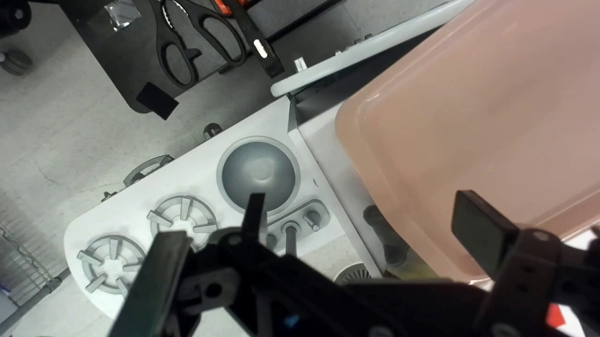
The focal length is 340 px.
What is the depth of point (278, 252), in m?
0.660
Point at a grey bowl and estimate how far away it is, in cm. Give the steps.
Pixel: (259, 169)
Edge pixels: (217, 170), (299, 179)
Span in pixels = sqrt((299 - 217)^2 + (179 - 170)^2) = 82 px
Physical span ≈ 16.0 cm
Distance from the camera = focal length * physical span / span in pixels = 340 * 16.0 / 82 = 66.3 cm
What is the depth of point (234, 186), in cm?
68.0
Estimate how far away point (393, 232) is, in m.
0.252
